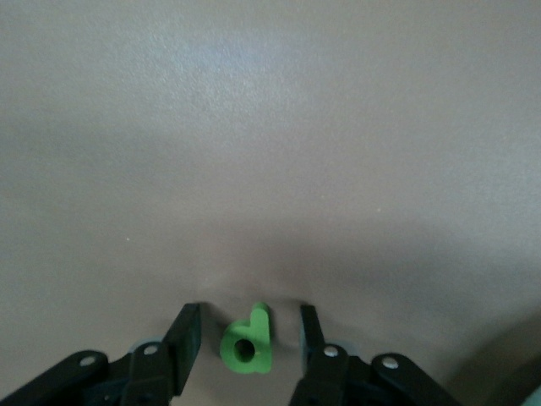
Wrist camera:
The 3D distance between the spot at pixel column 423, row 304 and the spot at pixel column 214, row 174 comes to 4.5 inches.
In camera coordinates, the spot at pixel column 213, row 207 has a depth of 6.1 inches.
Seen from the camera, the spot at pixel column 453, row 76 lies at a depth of 5.5 inches.
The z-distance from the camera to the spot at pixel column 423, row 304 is 6.0 inches.
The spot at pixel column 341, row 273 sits 6.1 inches from the camera.
